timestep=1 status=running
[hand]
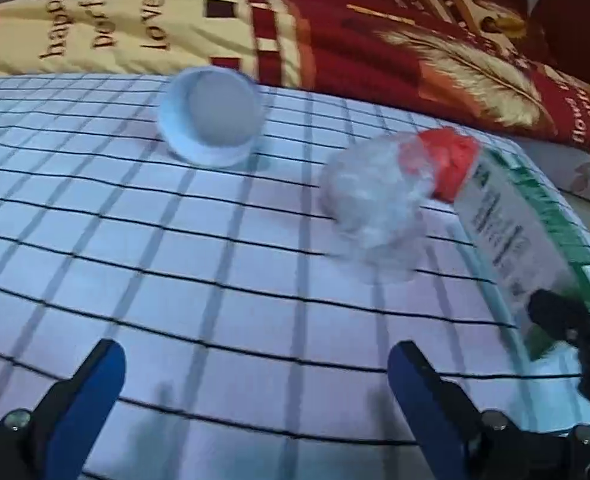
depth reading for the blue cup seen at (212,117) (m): 0.280
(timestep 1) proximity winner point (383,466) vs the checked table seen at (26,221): point (383,466)
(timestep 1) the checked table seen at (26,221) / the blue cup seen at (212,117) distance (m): 0.166
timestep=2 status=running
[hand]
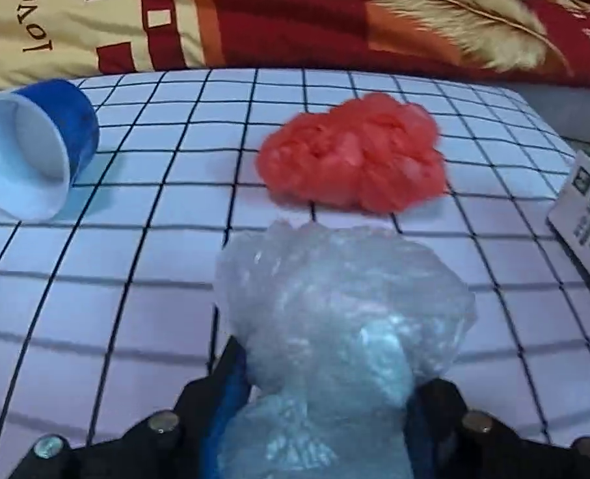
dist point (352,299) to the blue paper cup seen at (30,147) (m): 0.230
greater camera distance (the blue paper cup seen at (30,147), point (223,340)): blue paper cup seen at (30,147)
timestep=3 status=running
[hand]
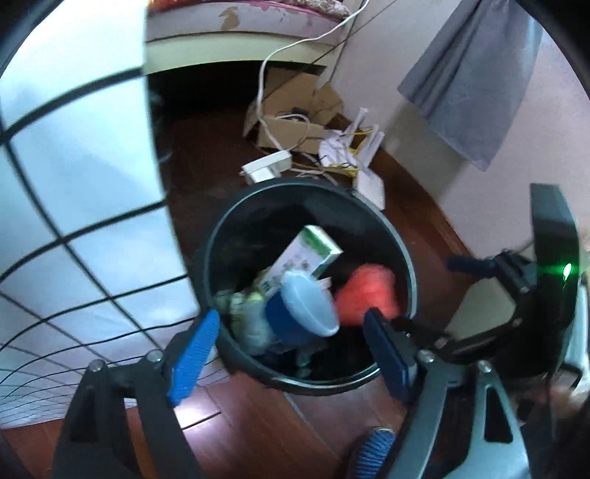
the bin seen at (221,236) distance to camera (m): 0.232
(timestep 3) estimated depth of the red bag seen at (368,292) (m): 0.242
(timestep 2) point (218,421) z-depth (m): 0.080
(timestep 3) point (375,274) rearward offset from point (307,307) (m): 0.053
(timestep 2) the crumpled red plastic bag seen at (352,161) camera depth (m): 0.195
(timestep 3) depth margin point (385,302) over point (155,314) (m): 0.132
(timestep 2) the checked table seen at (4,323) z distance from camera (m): 0.155
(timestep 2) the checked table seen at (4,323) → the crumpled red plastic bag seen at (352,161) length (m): 0.195
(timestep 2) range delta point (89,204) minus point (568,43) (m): -0.178
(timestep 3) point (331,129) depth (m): 0.809
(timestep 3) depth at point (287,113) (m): 0.744
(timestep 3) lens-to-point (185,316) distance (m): 0.115
